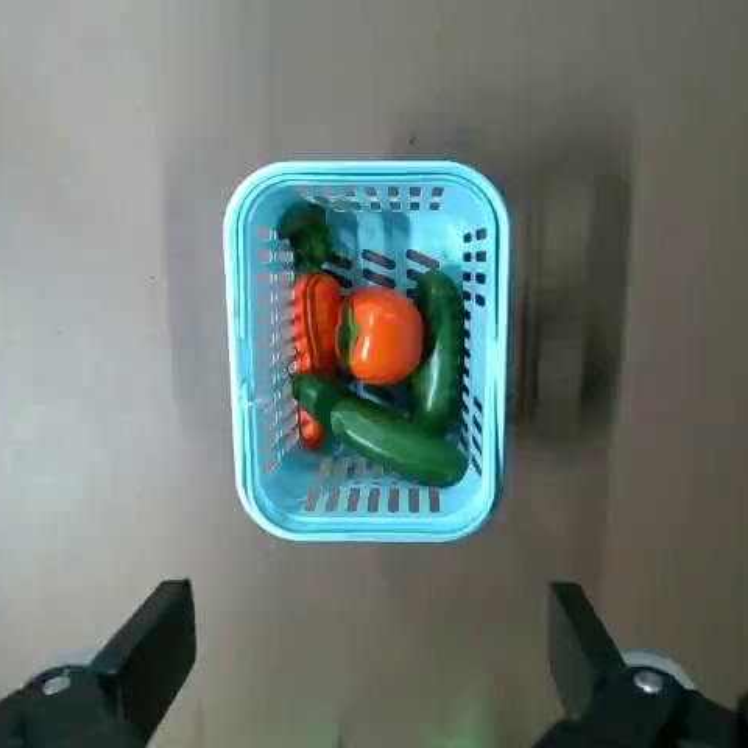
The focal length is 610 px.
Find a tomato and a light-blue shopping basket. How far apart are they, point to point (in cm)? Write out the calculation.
Tomato: at (381, 328), depth ≈ 49.3 cm
Light-blue shopping basket: at (404, 218), depth ≈ 55.7 cm
Offset across the image ≈ 10.8 cm
Depth offset = 55.7 − 49.3 = 6.4 cm
Straight-line distance = √(offset across the image² + depth offset²) = √(10.8² + 6.4²) = 12.6 cm
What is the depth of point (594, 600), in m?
0.631
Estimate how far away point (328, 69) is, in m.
0.535
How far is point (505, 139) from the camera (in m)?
0.545
